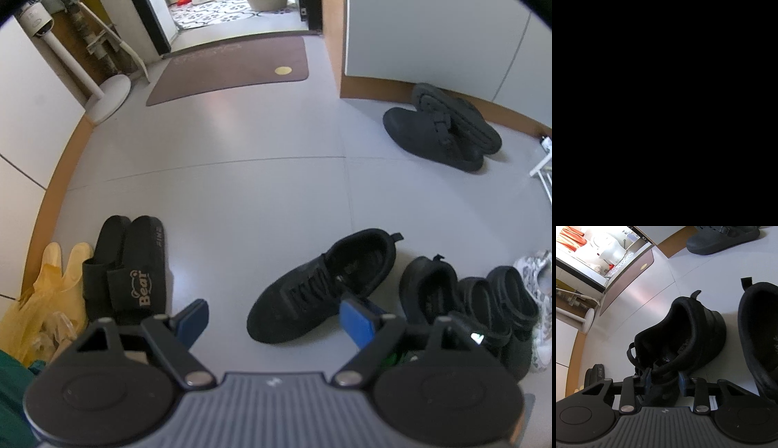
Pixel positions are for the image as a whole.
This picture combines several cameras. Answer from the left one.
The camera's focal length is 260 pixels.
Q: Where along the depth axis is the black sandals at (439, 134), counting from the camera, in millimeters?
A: 467 millimeters
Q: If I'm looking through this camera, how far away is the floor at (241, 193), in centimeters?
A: 55.0 centimeters
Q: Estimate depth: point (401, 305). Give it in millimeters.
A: 423 millimeters
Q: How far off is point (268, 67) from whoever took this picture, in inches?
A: 28.2 inches
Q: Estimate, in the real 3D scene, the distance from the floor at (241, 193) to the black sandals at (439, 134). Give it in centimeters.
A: 48.6 centimeters
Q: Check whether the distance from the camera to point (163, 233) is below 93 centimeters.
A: yep
